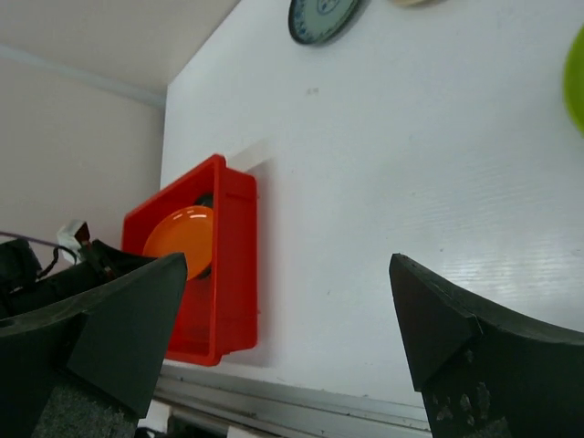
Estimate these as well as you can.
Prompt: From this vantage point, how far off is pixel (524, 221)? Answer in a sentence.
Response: The range from the camera to pixel (524, 221) is 10.8 inches.

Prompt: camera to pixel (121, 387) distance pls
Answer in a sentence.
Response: The camera's distance to pixel (121, 387) comes out to 3.9 inches.

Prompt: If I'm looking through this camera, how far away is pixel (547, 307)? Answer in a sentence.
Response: The camera sees pixel (547, 307) at a depth of 10.1 inches.

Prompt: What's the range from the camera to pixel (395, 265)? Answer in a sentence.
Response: From the viewpoint of this photo, pixel (395, 265) is 5.6 inches away.

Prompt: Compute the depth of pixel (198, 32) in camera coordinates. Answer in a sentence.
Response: From where the picture was taken, pixel (198, 32) is about 31.0 inches away.

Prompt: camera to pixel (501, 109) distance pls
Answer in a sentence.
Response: Seen from the camera, pixel (501, 109) lies at a depth of 11.8 inches.

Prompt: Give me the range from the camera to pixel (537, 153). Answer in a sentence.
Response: The camera is separated from pixel (537, 153) by 10.8 inches.

